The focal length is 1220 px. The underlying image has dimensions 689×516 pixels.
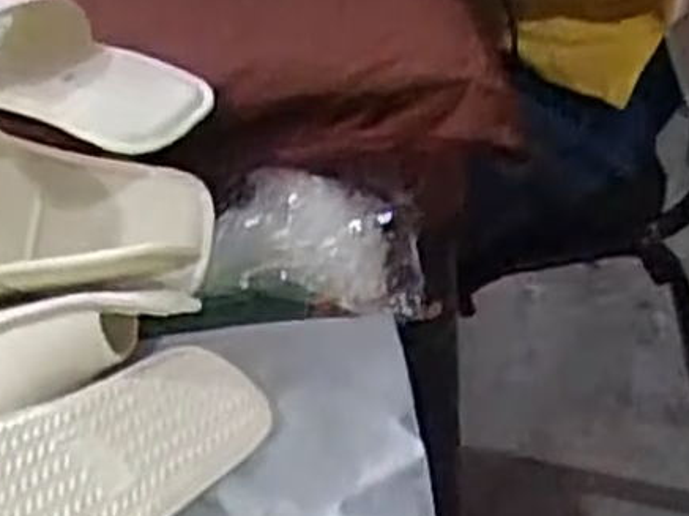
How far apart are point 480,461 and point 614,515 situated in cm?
18.7

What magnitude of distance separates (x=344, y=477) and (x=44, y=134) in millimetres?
301

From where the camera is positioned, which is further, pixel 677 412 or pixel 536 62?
pixel 677 412

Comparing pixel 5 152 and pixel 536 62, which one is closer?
pixel 5 152

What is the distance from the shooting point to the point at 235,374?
686 mm

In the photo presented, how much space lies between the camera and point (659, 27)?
1169 mm

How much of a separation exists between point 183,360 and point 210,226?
0.104m

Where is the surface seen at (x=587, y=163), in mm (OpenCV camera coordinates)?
(246, -96, 1252)

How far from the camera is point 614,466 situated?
1542 millimetres

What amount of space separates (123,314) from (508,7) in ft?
1.983

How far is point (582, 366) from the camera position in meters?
1.781

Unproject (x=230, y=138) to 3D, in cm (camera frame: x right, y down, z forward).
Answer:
(-7.1, -7.5, 76.1)

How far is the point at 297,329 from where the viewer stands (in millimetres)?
731

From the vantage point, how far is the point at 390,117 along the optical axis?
756 mm

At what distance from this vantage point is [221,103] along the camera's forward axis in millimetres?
759

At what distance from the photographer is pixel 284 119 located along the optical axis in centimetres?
76.0

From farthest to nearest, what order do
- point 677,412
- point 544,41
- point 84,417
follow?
point 677,412
point 544,41
point 84,417

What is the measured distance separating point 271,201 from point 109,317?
15.9cm

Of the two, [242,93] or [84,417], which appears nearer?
[84,417]

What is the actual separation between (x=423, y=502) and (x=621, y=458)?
977mm

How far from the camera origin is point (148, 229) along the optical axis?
75.3 cm

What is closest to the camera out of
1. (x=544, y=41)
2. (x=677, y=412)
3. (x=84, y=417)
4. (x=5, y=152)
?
(x=84, y=417)

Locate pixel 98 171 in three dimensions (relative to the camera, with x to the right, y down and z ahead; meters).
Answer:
(-0.155, -0.054, 0.764)
